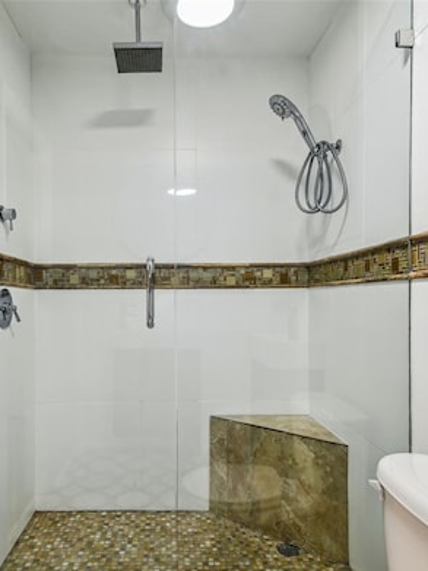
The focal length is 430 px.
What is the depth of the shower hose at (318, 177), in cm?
194.7
